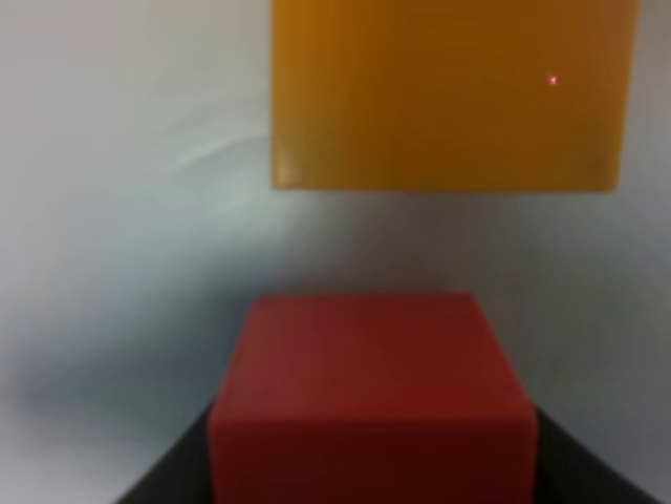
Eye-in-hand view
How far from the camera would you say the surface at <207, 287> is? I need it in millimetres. The surface at <207, 287> sits about 121mm away.
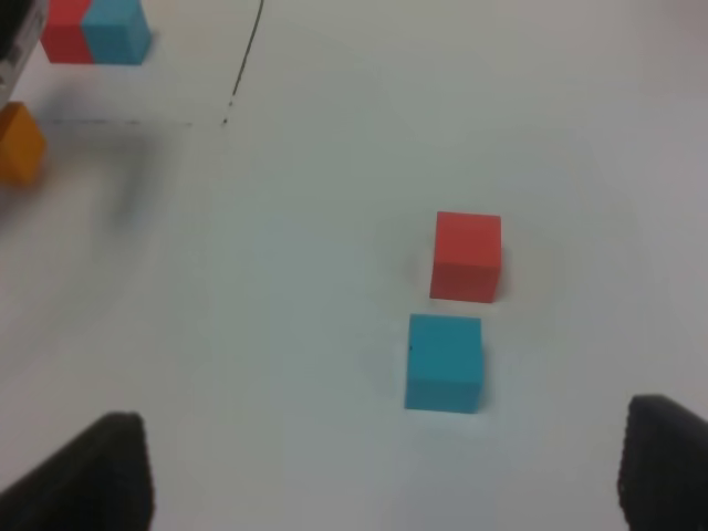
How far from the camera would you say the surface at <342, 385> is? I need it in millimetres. The surface at <342, 385> sits about 378mm away.
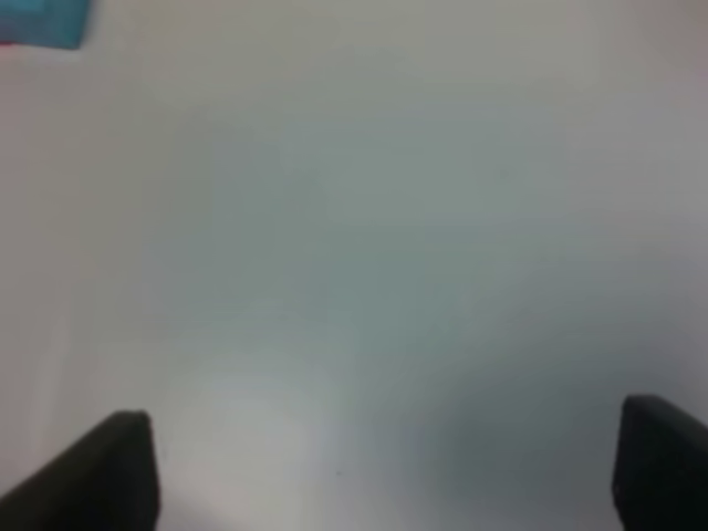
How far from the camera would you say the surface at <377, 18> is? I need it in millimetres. The surface at <377, 18> sits about 365mm away.
